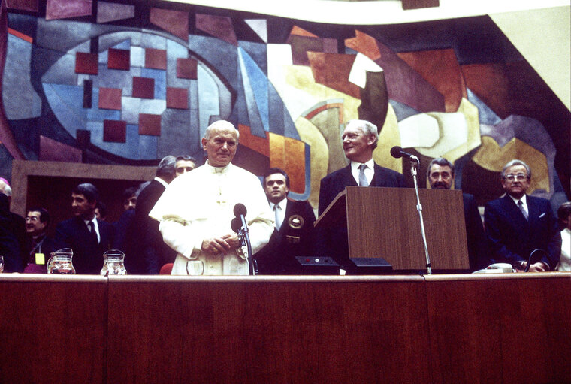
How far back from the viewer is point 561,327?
2.08 m

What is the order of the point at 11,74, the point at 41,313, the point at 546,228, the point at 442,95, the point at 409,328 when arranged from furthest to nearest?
the point at 442,95, the point at 11,74, the point at 546,228, the point at 409,328, the point at 41,313

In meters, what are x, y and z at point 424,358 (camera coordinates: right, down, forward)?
(0.48, 0.58, 1.89)

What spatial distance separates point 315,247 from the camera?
12.1 ft

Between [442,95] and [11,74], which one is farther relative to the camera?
[442,95]

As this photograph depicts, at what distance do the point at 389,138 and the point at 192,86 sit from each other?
8.19ft

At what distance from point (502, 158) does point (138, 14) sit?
4742 millimetres

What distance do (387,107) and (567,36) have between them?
99.2 inches

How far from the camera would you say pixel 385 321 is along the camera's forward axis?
1892 millimetres

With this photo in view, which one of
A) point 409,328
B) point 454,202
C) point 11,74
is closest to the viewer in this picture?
point 409,328

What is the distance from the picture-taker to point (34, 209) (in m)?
4.86

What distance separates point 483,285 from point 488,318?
12 centimetres

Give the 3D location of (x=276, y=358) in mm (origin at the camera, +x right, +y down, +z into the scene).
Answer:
(-28, 537, 1754)

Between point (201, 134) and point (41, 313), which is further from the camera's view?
point (201, 134)

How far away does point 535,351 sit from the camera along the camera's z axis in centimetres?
202

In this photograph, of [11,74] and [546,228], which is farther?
[11,74]

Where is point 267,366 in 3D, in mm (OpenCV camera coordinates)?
(-56, 557, 1740)

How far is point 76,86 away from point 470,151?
4.73 meters

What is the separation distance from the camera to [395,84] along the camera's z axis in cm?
696

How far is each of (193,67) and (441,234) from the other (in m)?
4.52

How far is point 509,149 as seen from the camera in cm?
684

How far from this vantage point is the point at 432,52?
7113 mm

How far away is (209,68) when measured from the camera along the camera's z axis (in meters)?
6.50
